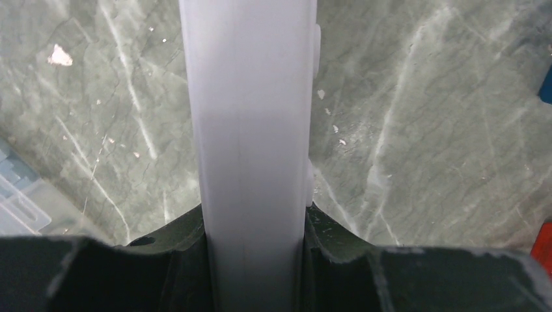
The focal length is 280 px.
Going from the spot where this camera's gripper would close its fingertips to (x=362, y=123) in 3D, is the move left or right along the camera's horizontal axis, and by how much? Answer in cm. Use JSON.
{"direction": "right", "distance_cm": 5.3}

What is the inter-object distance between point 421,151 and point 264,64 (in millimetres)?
124

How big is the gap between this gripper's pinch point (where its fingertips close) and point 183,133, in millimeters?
56

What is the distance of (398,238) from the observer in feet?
0.59

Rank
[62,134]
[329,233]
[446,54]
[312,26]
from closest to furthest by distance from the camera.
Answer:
[312,26]
[329,233]
[446,54]
[62,134]

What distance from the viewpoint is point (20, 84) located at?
151 millimetres

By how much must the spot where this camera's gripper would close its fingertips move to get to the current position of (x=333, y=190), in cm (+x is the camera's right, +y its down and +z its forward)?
(4.1, 0.2, 1.9)

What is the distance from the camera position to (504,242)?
178mm

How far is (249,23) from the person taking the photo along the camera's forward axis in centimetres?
6.2

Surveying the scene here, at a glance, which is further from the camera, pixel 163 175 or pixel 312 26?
pixel 163 175

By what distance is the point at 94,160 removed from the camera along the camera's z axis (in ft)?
0.55

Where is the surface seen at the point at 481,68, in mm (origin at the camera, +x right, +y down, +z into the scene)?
(102, -44, 137)

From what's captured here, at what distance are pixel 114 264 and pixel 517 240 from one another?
226mm

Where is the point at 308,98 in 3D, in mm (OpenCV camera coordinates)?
(8, -15, 71)

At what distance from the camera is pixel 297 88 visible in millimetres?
68

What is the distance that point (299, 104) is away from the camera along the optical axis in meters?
0.07

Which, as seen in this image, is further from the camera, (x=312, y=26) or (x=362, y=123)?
(x=362, y=123)

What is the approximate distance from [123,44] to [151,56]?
1.5 centimetres

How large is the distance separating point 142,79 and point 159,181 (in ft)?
0.20

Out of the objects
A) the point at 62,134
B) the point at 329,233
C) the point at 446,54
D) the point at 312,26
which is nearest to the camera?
the point at 312,26

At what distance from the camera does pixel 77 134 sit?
6.35 inches

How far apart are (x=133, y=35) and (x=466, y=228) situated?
221 millimetres

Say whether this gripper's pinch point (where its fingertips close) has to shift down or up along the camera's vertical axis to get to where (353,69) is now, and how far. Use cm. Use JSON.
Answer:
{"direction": "up", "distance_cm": 6.2}

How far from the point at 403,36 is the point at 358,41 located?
0.02 metres

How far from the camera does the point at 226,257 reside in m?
0.09

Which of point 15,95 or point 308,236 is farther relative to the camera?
point 15,95

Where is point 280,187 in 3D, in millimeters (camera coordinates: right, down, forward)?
(2, 8, 77)
